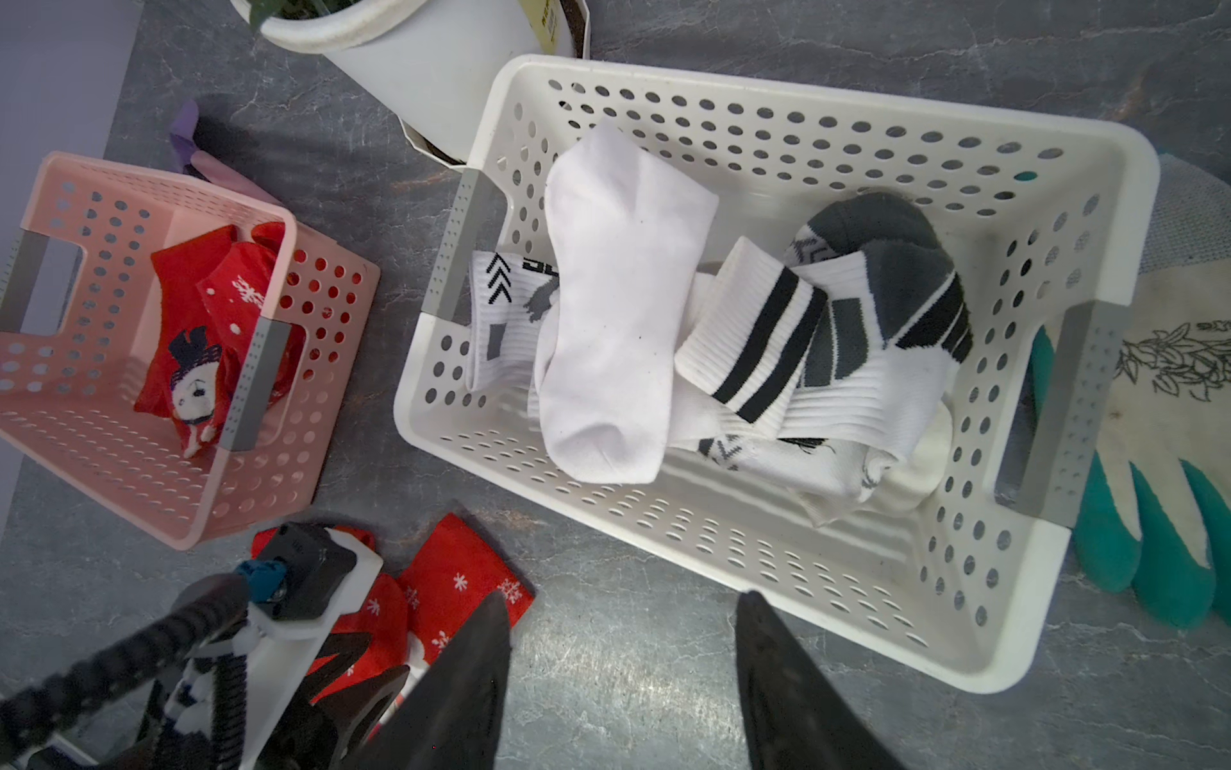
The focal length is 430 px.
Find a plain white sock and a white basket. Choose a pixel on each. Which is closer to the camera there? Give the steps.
Plain white sock: pixel (630, 215), depth ≈ 22.4 cm
White basket: pixel (1032, 190), depth ≈ 19.8 cm
Depths: 19.8 < 22.4
Closer: white basket
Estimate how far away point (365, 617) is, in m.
0.290
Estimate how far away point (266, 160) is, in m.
0.395
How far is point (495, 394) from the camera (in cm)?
30.2
